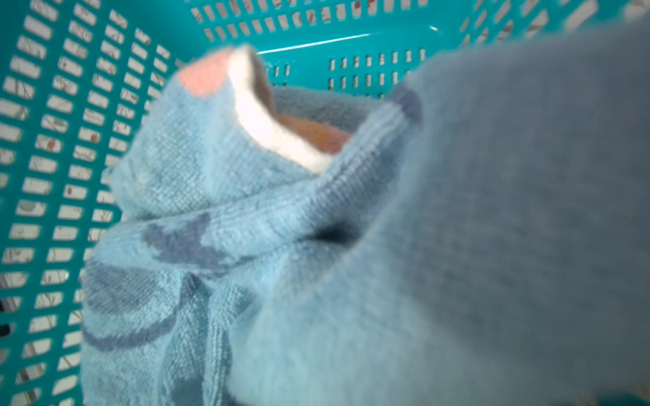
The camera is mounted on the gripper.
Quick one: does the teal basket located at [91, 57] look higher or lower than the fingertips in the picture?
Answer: Higher.
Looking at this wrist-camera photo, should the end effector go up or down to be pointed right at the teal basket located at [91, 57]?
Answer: up
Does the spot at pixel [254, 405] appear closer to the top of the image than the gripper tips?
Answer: No.
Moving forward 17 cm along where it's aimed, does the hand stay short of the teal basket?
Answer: No.
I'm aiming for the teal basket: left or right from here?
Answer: left
